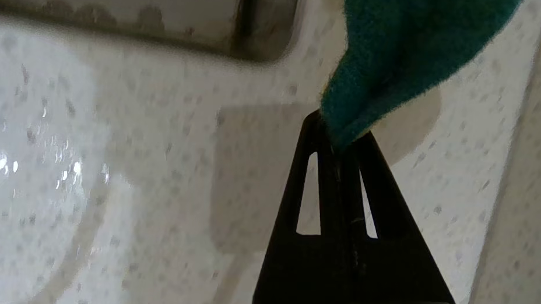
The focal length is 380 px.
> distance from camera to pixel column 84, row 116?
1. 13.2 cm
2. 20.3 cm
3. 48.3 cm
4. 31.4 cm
1
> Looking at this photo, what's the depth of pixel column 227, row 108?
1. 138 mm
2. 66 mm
1
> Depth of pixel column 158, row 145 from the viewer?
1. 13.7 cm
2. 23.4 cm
1
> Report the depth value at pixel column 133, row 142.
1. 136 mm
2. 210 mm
1
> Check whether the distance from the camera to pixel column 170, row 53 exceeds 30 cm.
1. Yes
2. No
2
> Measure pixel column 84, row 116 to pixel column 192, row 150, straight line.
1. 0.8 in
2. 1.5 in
2
